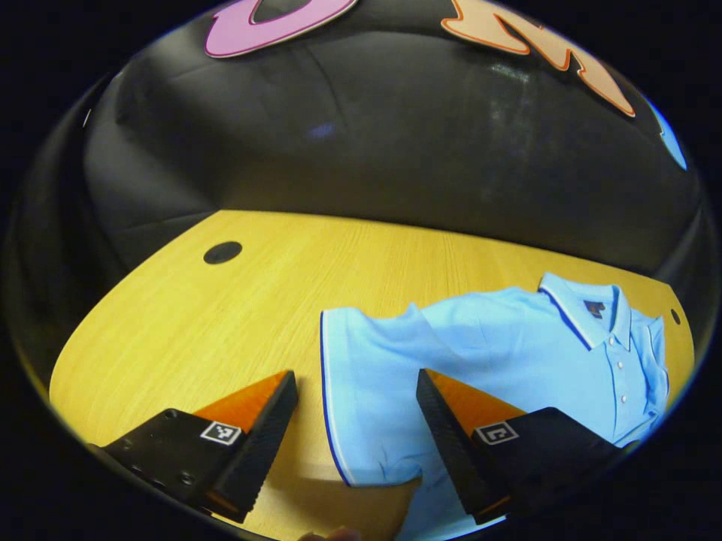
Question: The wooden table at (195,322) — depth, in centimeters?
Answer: 15.4 centimeters

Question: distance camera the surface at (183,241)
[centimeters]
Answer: 26.3 centimeters

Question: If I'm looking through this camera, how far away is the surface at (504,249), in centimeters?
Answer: 25.3 centimeters

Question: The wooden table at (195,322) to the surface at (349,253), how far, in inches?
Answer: 6.3 inches

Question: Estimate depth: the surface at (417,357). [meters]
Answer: 0.144 meters

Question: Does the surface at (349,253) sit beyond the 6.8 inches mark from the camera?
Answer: yes

